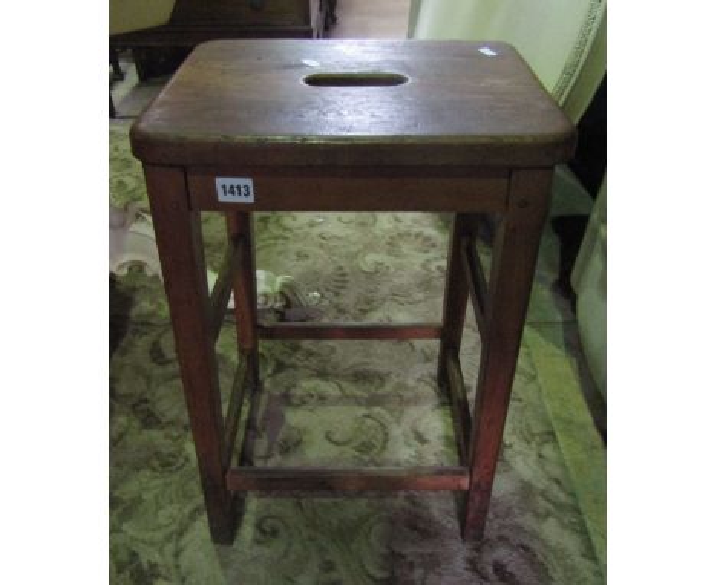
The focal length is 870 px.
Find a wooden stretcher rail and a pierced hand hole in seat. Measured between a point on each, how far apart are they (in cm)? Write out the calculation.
Wooden stretcher rail: pixel (347, 478), depth ≈ 109.5 cm
Pierced hand hole in seat: pixel (356, 80), depth ≈ 103.3 cm
Offset across the image ≈ 48.6 cm
Depth offset = 109.5 − 103.3 = 6.2 cm
Total distance = √(offset across the image² + depth offset²) = √(48.6² + 6.2²) = 49.0 cm
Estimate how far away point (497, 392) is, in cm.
100.7
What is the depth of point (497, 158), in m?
0.842
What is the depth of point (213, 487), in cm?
109.4
